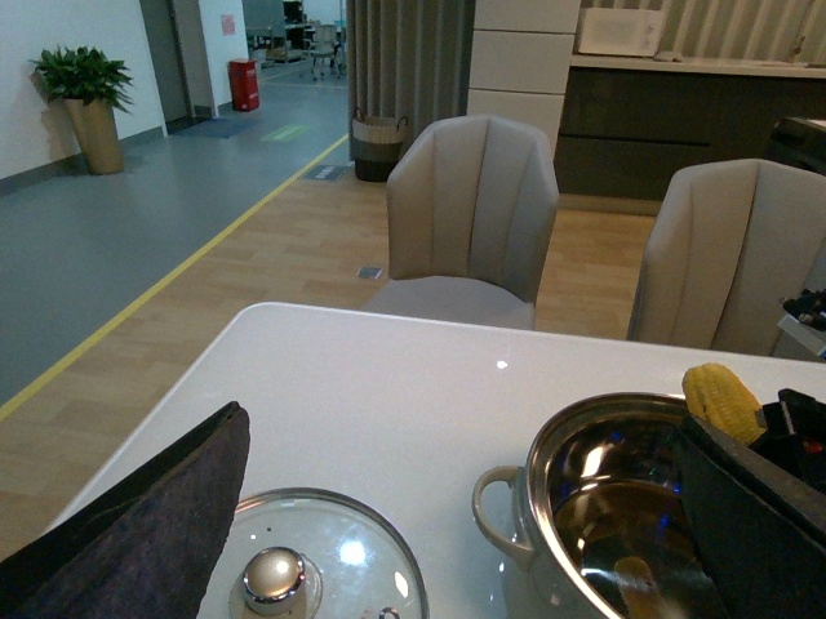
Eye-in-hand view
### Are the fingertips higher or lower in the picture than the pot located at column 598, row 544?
Higher

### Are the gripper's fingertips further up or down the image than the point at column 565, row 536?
Up

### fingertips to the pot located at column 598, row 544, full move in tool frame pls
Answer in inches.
5.7 in right, 12.0 in down, 7.6 in forward

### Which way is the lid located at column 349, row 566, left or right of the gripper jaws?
Left

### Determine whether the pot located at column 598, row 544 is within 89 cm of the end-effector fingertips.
Yes

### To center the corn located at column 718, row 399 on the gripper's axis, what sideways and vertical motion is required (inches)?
8.1 in right, 6.2 in down

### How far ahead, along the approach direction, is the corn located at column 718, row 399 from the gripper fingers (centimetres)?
Roughly 20.2 cm

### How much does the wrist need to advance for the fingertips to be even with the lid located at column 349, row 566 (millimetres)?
Roughly 201 mm

